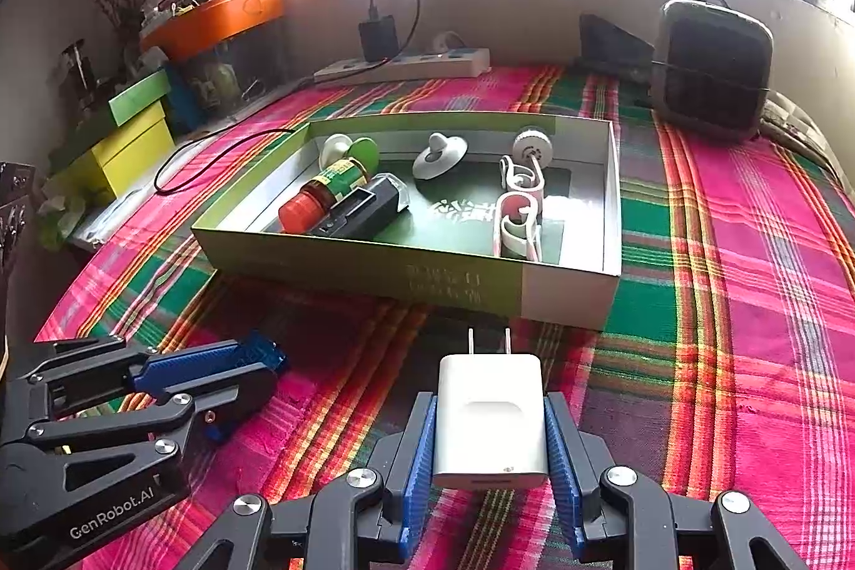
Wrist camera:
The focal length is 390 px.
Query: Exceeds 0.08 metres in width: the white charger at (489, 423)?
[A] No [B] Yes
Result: A
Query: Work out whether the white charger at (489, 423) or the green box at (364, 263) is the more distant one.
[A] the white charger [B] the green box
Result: B
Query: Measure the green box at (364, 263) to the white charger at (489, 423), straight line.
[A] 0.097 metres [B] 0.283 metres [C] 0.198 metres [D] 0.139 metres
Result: A
